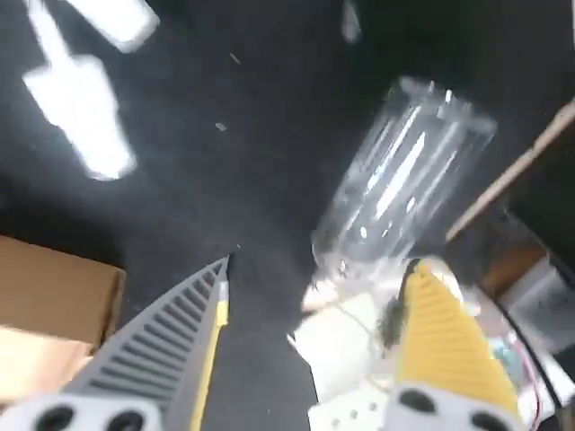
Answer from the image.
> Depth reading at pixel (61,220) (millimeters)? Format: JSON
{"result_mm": 194}
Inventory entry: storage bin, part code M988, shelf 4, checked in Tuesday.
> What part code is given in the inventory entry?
M988
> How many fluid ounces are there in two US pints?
Two US pints make 32 US fluid ounces, since each pint is 16.
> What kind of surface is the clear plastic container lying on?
The clear container is lying on a dark, nearly black surface.
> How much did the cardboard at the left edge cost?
The photo can't show what the cardboard cost, so I can't tell.
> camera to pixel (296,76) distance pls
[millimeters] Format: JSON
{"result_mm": 168}
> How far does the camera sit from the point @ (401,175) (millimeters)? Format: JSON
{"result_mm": 199}
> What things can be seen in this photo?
There are two gripper fingers, a clear container, brown cardboard, white objects, a thin brown strip and a jumble of mixed items on a dark surface.
